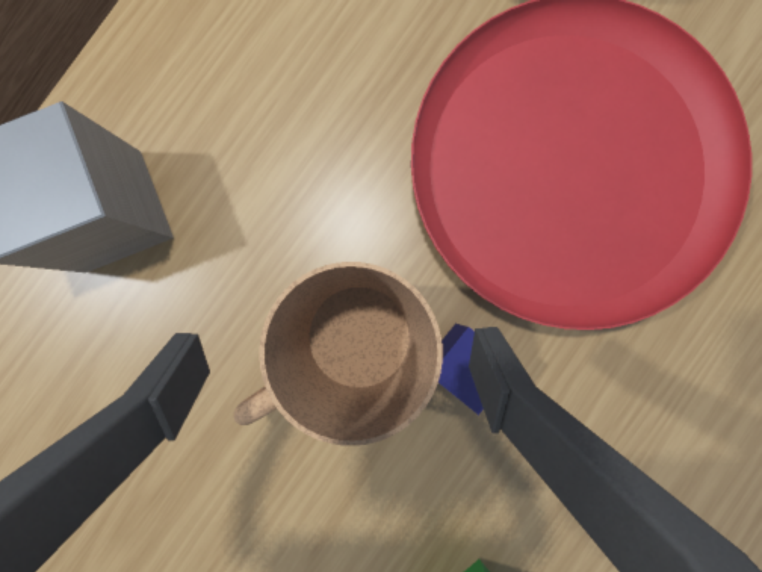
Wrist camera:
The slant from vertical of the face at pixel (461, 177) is 90 degrees.
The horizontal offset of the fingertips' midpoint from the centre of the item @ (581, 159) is 15.8 cm.
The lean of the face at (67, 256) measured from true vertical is 0 degrees.
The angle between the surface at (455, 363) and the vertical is 90 degrees.
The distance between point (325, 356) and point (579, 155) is 19.3 cm.
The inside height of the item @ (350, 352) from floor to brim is 6.7 cm.
